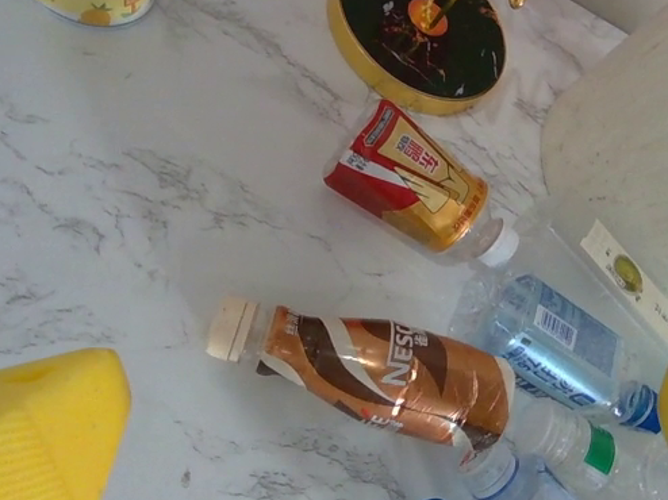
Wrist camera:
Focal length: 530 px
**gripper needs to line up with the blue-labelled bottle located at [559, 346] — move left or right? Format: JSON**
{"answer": "right"}

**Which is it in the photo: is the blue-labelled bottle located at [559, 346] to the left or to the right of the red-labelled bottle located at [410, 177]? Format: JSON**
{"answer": "right"}

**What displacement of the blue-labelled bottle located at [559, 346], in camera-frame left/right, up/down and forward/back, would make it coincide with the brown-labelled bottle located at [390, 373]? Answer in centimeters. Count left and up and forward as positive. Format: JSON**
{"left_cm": 10.2, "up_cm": -0.1, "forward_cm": -5.0}

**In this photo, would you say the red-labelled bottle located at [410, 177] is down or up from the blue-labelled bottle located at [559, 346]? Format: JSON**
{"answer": "up"}

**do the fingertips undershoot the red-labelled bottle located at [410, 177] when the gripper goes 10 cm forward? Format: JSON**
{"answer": true}

